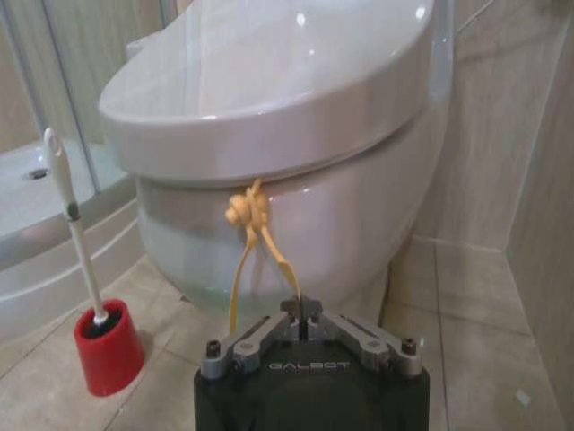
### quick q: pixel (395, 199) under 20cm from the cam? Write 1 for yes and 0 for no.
0

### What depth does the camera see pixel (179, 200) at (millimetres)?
233mm

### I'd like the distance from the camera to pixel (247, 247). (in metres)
0.217m

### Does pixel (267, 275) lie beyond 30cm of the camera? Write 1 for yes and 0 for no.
0

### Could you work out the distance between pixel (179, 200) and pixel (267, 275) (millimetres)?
84mm

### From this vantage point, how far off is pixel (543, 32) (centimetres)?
66.0cm

